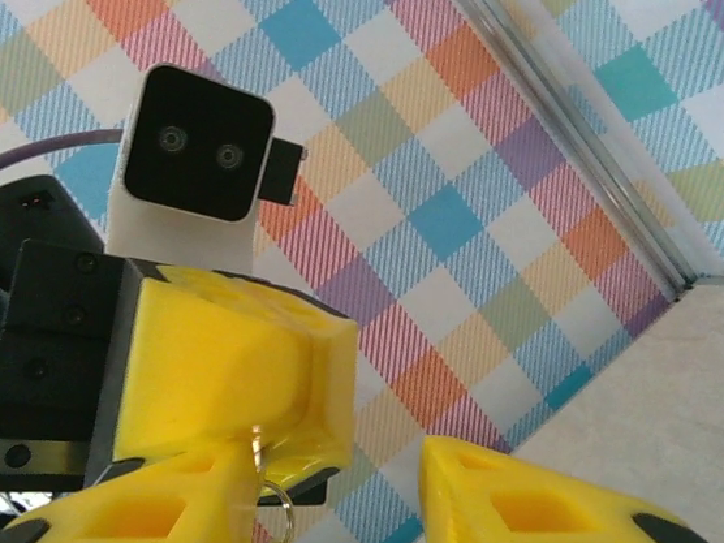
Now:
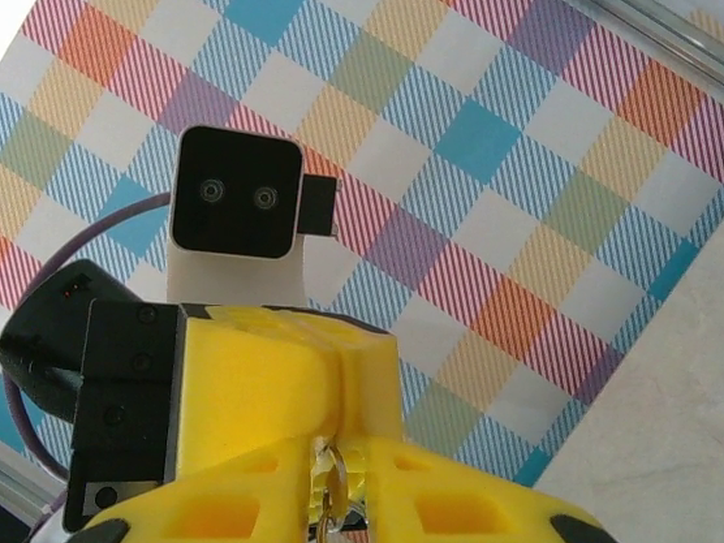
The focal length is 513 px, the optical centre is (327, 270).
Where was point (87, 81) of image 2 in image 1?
[102, 29]
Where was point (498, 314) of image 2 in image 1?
[417, 381]
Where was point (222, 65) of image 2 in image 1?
[241, 68]
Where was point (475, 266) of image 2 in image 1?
[411, 331]
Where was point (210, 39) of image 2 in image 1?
[239, 41]
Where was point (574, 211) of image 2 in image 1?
[506, 310]
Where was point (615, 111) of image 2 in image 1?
[560, 236]
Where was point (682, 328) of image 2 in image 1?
[573, 436]
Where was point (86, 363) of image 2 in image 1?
moved
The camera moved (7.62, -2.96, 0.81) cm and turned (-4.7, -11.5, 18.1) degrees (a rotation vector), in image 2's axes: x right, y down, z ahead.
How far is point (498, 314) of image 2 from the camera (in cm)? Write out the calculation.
In image 1: (417, 381)
Lens distortion: small
Corrected for the turn = (417, 381) rotated by (4.7, 11.5, -18.1) degrees = (551, 292)
Shift in x = 551 − 498 = 53 px
Pixels from centre = 551 − 327 = 224 px
Depth = (focal length × move right − pixels from centre × move ahead) / shift = (513 × 7.62 − 224 × 0.81) / 53 = (3909.06 − 181.44) / 53 = 3727.62 / 53 = 70.3 cm
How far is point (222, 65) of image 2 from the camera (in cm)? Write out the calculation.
In image 1: (241, 68)
Lens distortion: small
Corrected for the turn = (241, 68) rotated by (4.7, 11.5, -18.1) degrees = (277, 46)
Shift in x = 277 − 222 = 55 px
Pixels from centre = 277 − 327 = -50 px
Depth = (focal length × move right − pixels from centre × move ahead) / shift = (513 × 7.62 − (-50) × 0.81) / 55 = (3909.06 − (-40.5)) / 55 = 3949.56 / 55 = 71.8 cm
